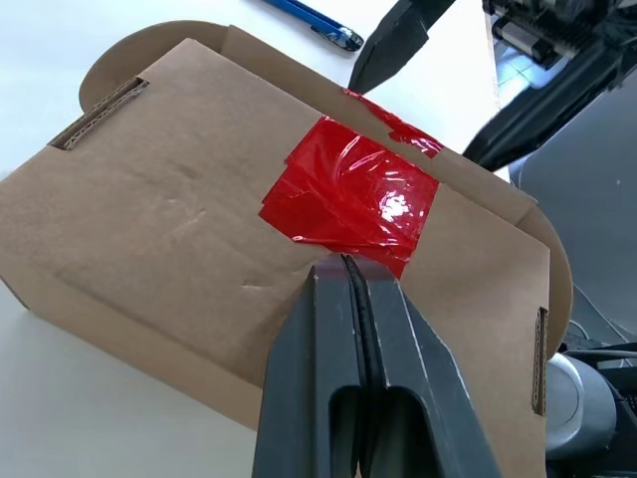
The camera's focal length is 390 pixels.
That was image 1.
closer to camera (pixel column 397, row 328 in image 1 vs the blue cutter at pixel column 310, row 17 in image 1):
pixel column 397, row 328 in image 1
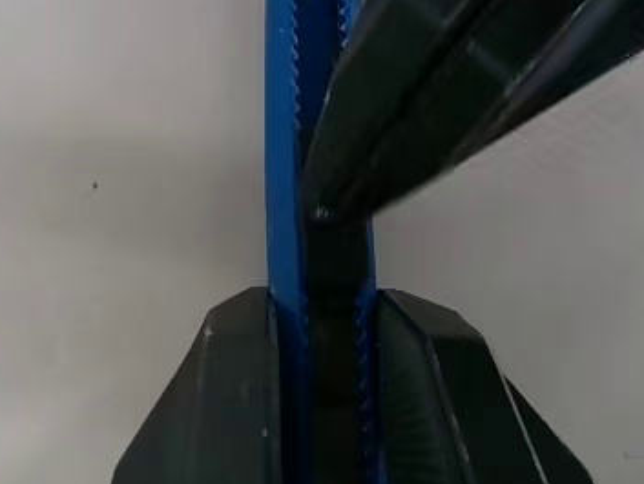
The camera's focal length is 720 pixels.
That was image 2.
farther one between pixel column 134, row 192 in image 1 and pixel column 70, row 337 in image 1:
pixel column 70, row 337 in image 1
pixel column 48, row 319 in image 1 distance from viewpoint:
11.9 centimeters
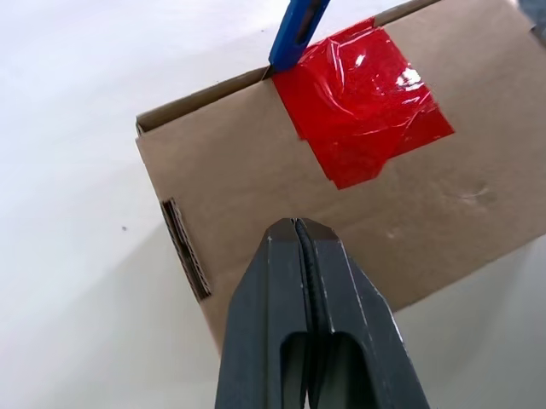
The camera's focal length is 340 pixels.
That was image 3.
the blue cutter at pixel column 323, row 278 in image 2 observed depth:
9.2 centimeters
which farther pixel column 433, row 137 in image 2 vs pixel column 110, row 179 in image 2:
pixel column 110, row 179 in image 2
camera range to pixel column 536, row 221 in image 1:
17.2 centimeters
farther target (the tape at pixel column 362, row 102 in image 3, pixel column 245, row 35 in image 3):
pixel column 245, row 35 in image 3
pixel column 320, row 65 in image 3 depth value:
11.8 centimeters
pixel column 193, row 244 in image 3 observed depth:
10.2 centimeters
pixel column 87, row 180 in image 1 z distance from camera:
10.0 centimeters
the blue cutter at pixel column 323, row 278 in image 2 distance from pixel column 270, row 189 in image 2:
1.4 centimeters
